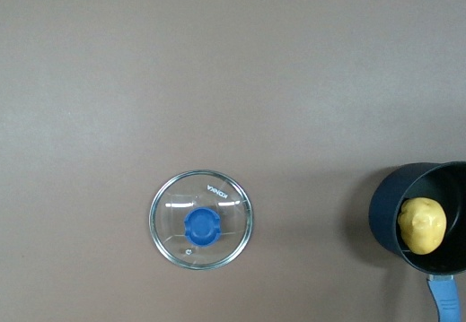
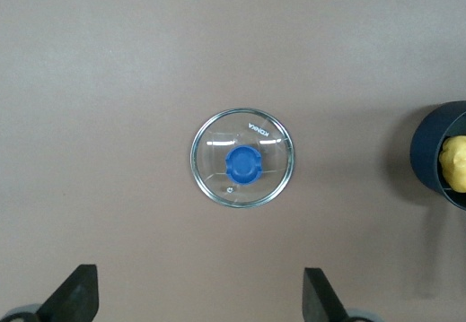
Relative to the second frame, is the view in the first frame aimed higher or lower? Higher.
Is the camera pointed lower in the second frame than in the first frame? Yes.
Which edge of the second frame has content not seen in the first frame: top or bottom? Bottom.
